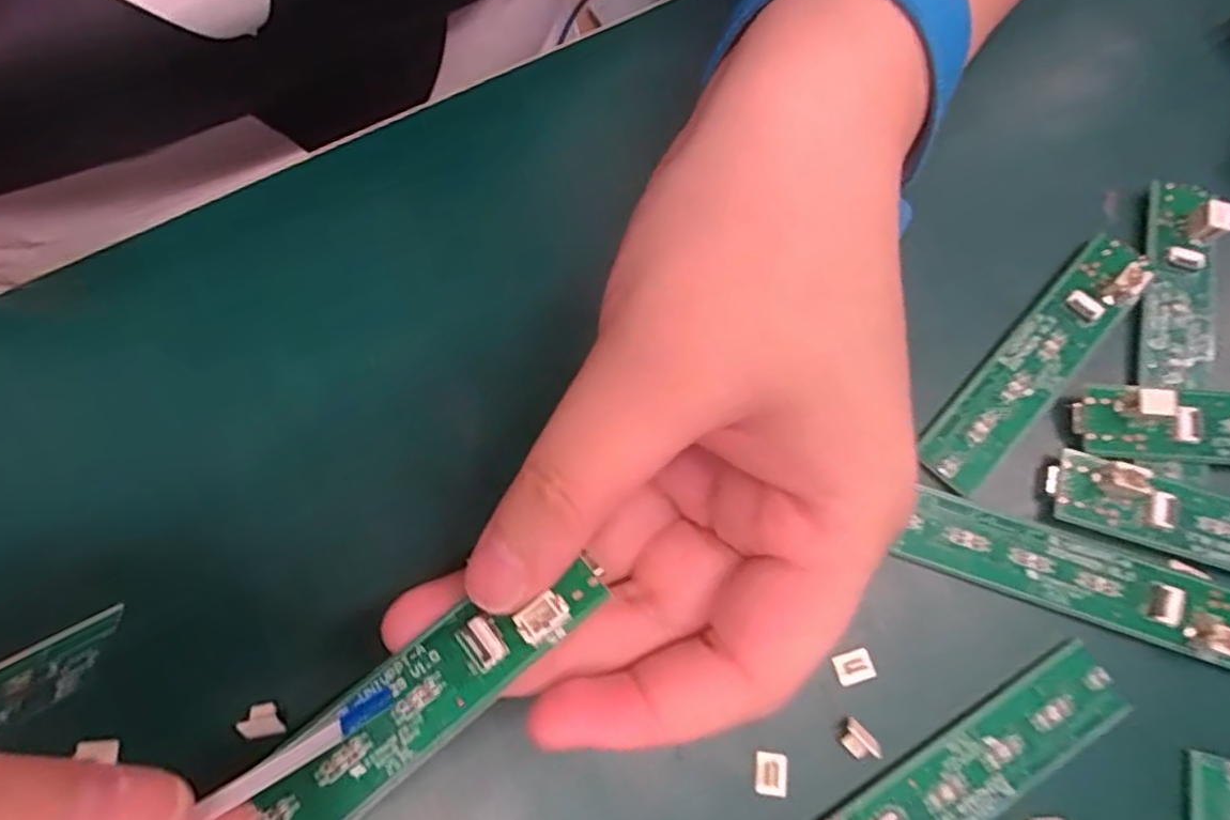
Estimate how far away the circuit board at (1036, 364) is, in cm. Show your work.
Endpoints: (1132, 248), (934, 477)
Physical size: about 7.4 cm
Size in pixels = sqrt((1132 - 934)^2 + (477 - 248)^2) = 303 px
Focal length: about 730 px
Distance = focal length * physical size / size in pixels = 730 * 7.4 / 303 = 17.8 cm
